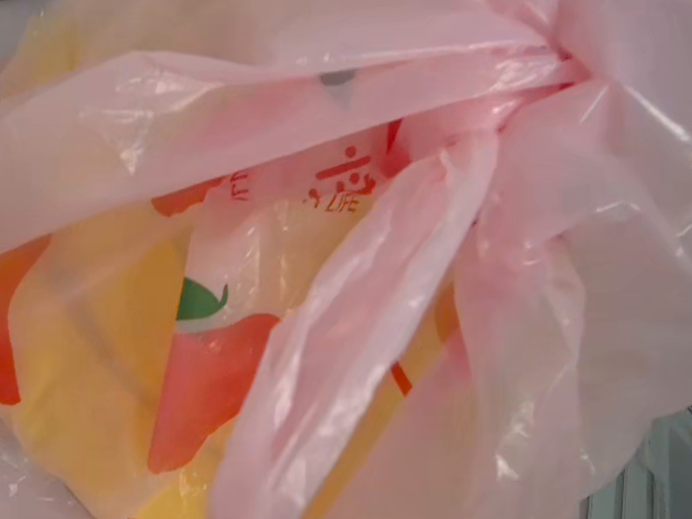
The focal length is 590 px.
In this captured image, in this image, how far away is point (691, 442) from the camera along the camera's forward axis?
536mm

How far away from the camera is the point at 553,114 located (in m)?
0.116

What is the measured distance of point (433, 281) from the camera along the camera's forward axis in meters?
0.099

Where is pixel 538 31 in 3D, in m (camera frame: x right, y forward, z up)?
(0.035, 0.118, 0.041)

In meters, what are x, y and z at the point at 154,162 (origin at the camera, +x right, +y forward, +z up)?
(-0.038, 0.112, 0.018)

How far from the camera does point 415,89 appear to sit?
108 mm

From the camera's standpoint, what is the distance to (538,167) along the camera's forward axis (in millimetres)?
117

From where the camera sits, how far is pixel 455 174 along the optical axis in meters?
0.107

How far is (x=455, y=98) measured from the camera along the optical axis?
110mm

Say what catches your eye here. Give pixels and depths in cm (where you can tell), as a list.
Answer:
- tight twist (562, 60): 11.9 cm
- pink plastic bag (632, 241)
- yellow banana (86, 387)

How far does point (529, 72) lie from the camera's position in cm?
11.3
